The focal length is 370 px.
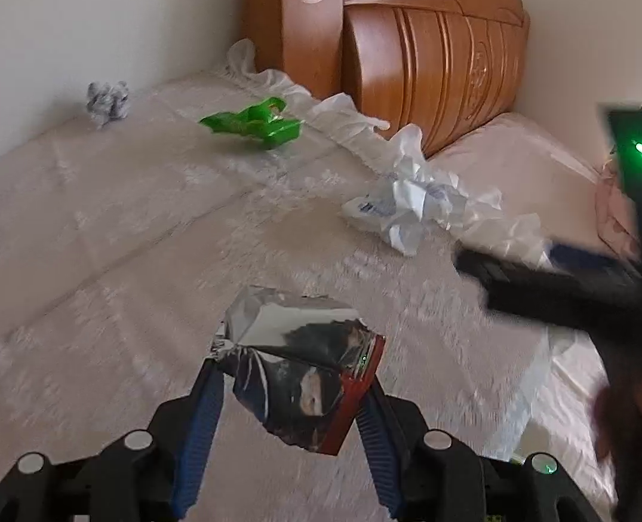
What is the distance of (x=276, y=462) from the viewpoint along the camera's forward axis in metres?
0.196

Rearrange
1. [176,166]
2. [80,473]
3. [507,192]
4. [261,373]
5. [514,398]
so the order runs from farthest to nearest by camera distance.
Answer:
[507,192] > [176,166] > [514,398] > [261,373] > [80,473]

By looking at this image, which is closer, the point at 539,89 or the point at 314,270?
the point at 314,270

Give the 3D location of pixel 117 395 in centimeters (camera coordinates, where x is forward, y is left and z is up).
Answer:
(20.0, 13.0, -8.6)

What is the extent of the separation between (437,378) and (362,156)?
25.3cm

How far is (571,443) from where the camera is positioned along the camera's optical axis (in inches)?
21.42

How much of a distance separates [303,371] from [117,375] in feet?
0.576

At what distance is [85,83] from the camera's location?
38.0 cm

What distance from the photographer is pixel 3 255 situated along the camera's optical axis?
24.2 cm

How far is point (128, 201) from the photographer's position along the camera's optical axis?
30.5 cm

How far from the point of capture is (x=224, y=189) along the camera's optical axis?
1.090 ft

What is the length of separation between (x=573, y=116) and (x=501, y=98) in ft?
1.579

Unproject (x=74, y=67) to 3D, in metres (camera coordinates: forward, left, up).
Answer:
(0.353, 0.312, 0.263)

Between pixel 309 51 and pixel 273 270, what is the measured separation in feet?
1.306

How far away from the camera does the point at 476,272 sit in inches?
7.17

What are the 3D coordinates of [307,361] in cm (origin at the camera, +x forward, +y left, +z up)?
(9.9, 0.3, -2.8)

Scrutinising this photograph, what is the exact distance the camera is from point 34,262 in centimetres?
24.5

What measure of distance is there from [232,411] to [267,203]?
0.187 meters

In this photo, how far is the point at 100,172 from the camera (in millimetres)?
325

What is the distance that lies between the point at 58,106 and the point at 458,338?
0.540 m

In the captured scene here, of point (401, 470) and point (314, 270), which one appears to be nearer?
point (401, 470)

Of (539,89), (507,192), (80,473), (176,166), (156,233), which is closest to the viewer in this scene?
(80,473)

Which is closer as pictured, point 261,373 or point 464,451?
point 464,451
